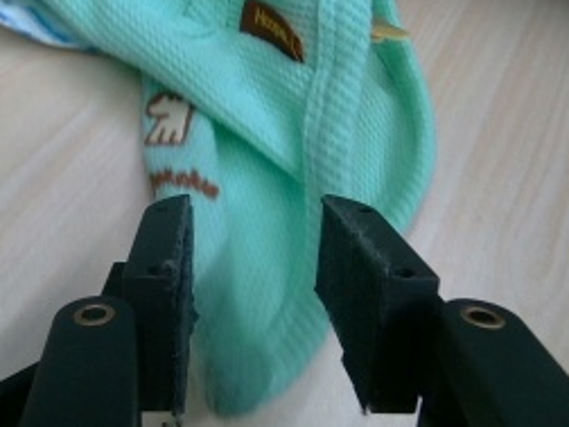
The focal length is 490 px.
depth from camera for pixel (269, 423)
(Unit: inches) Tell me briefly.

Close to 5.3 inches.

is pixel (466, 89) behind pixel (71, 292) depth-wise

Yes.

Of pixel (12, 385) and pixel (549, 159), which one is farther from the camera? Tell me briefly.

Farther: pixel (549, 159)

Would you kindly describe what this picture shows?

Two black gripper jaws are held open over a mint-green textured fabric item with a brown label and an animal design, lying on a pale wood-look surface.

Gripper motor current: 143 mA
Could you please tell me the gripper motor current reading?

143 mA

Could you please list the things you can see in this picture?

Green fabric item, gripper jaws, pale wood-look surface

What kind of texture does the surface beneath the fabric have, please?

Pale wood grain

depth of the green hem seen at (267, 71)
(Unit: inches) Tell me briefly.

It's roughly 6.3 inches from the lens.

